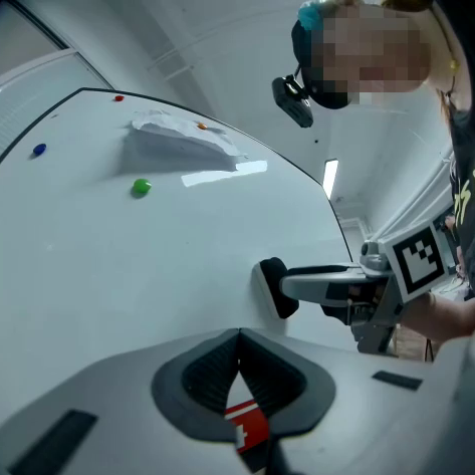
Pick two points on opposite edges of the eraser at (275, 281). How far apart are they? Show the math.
Actual span: about 11.0 cm
Edge pixels: (265, 259), (291, 315)
Apparent span = sqrt((291 - 265)^2 + (315 - 259)^2) = 62 px
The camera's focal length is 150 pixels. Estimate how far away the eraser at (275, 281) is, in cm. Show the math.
Distance = focal length * actual span / apparent span = 150 * 11.0 / 62 = 26.6 cm
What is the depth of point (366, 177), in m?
2.620
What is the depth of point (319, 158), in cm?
244.5
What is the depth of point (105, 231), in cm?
17.1
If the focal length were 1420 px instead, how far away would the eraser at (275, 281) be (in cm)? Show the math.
Distance = focal length * actual span / apparent span = 1420 * 11.0 / 62 = 251.9 cm
